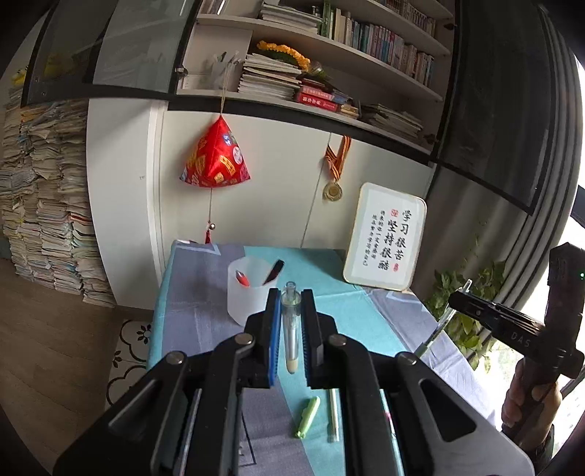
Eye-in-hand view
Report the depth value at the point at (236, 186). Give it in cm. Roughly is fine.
67 cm
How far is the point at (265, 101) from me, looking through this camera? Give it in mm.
565 mm
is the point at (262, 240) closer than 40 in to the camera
yes
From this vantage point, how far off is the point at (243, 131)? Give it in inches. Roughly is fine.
23 in
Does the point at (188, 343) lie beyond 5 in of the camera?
yes
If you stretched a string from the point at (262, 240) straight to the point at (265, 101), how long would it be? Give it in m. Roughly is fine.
0.47 m
